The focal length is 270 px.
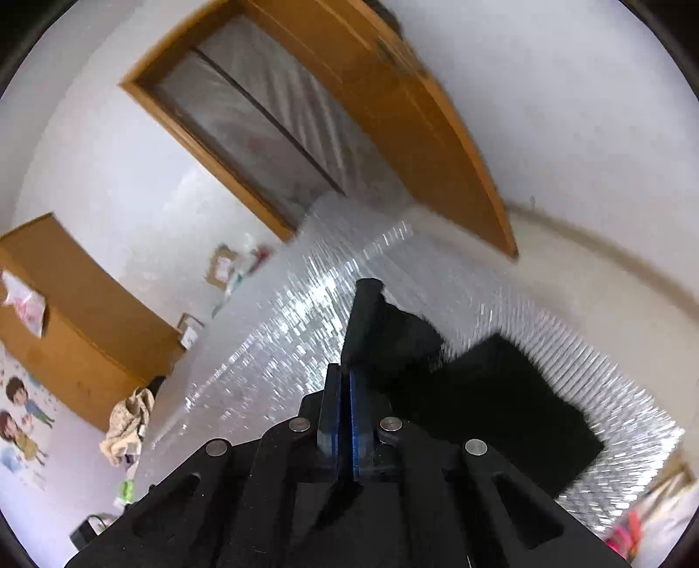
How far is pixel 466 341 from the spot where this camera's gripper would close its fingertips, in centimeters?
8.8

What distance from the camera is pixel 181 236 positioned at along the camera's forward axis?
1316 millimetres

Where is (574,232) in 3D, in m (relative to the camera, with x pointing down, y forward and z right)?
(-0.247, 0.701, 0.822)

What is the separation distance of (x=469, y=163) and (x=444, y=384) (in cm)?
86.1

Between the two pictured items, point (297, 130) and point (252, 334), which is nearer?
point (252, 334)

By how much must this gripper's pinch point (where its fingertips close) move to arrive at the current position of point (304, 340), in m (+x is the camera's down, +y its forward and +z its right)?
(0.009, 0.176, -0.052)

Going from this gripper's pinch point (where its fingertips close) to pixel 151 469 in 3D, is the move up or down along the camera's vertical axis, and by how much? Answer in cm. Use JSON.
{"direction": "down", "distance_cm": 35.0}

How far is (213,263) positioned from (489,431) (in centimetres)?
149.2

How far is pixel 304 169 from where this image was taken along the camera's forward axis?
1.57 meters

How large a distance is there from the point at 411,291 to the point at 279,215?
141.2 centimetres

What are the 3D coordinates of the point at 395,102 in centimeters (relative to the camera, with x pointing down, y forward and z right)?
(-75.7, 82.1, 17.8)

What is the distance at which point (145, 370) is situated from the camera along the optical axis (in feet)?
3.68

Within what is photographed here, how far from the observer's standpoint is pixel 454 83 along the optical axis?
564 mm

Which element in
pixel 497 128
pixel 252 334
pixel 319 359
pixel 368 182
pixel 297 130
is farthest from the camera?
pixel 368 182

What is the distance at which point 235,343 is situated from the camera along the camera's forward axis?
1.480ft

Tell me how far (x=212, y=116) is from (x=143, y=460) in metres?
1.76

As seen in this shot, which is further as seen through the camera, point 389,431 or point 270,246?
point 270,246

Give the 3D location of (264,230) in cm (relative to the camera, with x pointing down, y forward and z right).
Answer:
(-39.8, 143.7, -47.4)

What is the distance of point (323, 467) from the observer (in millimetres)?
66

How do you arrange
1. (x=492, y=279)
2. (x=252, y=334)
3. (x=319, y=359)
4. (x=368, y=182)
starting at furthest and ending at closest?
(x=368, y=182), (x=252, y=334), (x=319, y=359), (x=492, y=279)

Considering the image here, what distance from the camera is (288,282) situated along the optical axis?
450mm

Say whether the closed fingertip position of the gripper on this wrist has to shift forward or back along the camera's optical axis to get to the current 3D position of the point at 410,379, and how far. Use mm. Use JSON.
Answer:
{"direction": "forward", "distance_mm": 49}

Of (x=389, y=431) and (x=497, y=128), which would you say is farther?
(x=497, y=128)

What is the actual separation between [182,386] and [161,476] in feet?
0.78

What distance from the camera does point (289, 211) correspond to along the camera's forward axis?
1589 mm

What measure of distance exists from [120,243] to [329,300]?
1.67 metres

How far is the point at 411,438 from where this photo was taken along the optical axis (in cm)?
7.0
